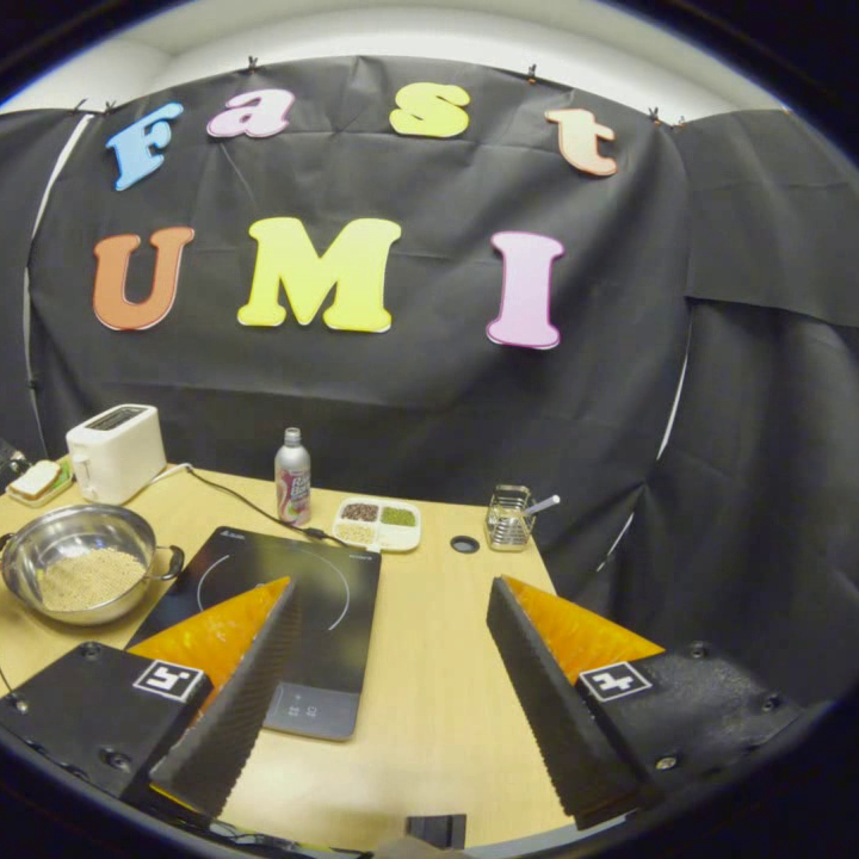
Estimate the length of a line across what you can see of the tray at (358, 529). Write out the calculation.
Real span: about 16.4 cm
Edges: (335, 517), (420, 532)
Span in pixels = sqrt((420 - 335)^2 + (532 - 517)^2) = 86 px
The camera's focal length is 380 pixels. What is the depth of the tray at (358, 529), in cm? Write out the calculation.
Depth = focal length * real span / span in pixels = 380 * 16.4 / 86 = 72.5 cm
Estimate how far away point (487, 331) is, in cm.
81.2
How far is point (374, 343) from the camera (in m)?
0.84
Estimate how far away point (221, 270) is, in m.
0.77
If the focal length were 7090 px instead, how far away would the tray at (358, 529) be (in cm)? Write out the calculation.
Depth = focal length * real span / span in pixels = 7090 * 16.4 / 86 = 1352.0 cm
